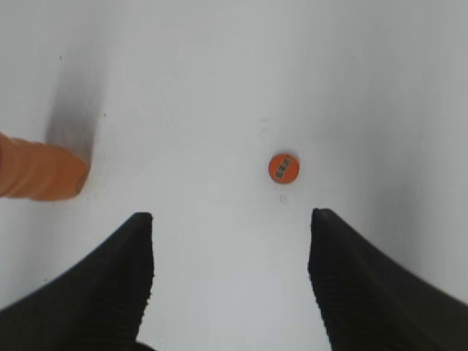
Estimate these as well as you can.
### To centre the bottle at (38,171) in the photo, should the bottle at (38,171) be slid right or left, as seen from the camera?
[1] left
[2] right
[2]

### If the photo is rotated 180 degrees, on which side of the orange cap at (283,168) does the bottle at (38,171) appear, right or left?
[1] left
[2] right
[2]

